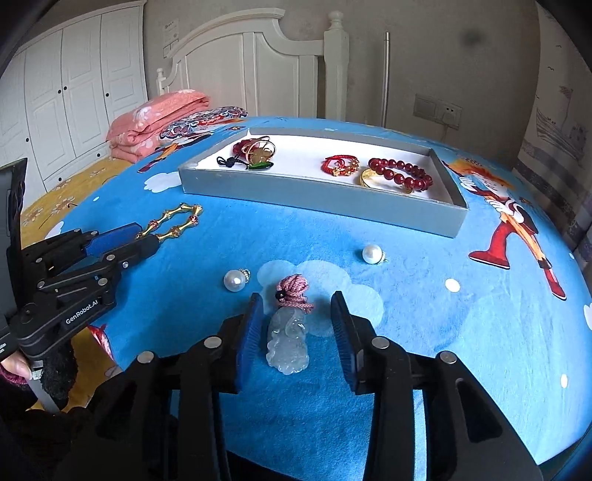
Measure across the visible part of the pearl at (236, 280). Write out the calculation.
Real size ≈ 1.6 cm
Endpoints: (223, 280), (248, 280)
Apparent size = 248 − 223 = 25 px
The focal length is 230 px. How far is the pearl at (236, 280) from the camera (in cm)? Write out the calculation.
Distance = focal length × real size ÷ apparent size = 230 × 1.6 ÷ 25 = 14.7 cm
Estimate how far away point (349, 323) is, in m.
0.089
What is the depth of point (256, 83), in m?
0.863
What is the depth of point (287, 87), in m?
0.806
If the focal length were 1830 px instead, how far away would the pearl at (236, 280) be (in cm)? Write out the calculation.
Distance = focal length × real size ÷ apparent size = 1830 × 1.6 ÷ 25 = 117.1 cm
